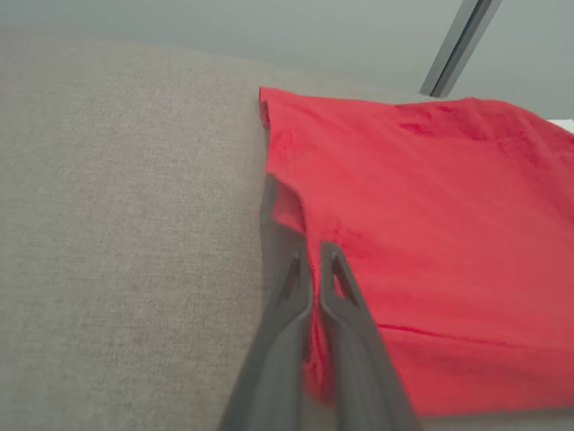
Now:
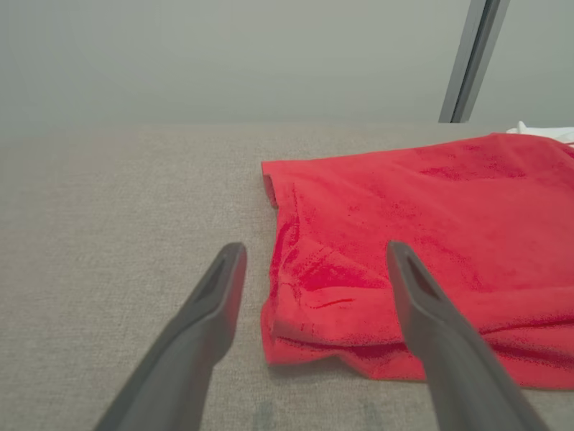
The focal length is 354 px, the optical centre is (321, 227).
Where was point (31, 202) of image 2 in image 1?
[2, 104]
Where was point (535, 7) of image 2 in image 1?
out of view
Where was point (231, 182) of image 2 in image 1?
[217, 118]
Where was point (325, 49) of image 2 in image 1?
out of view
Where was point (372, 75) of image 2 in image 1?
[365, 30]
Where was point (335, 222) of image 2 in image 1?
[316, 175]
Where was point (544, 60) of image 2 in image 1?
[529, 51]
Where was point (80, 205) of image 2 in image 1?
[56, 116]
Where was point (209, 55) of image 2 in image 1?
out of view
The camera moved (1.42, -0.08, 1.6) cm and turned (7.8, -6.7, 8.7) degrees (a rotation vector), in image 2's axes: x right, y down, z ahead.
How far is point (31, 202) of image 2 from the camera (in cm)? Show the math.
Same point in image 1: (2, 104)
Lens distortion: too large to triangulate
Depth by eye ≈ 27.4 cm
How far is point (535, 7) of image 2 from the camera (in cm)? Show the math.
Same point in image 1: out of view, so can't triangulate
Depth by eye ≈ 60.9 cm
